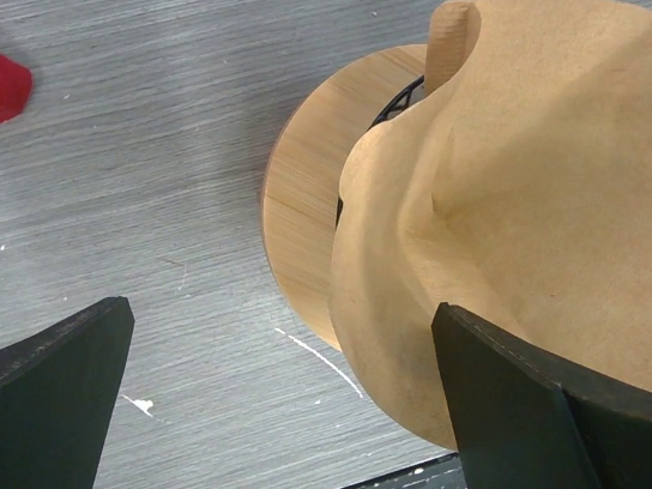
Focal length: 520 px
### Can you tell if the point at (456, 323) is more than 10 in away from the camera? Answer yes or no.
No.

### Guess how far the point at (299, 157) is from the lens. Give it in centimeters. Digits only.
17.9

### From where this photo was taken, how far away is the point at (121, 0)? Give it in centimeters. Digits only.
28.3

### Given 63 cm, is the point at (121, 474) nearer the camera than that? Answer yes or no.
Yes.

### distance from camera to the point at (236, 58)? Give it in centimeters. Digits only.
30.3

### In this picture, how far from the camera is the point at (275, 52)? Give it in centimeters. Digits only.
30.8

